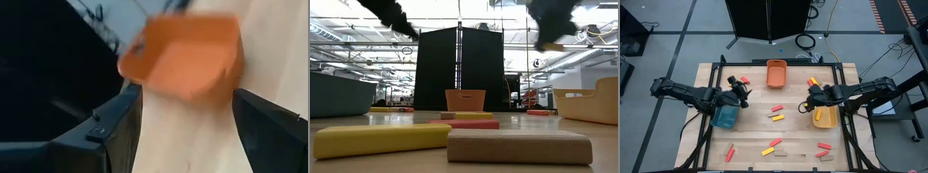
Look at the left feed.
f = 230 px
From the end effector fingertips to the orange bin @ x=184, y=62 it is 34.4 centimeters.
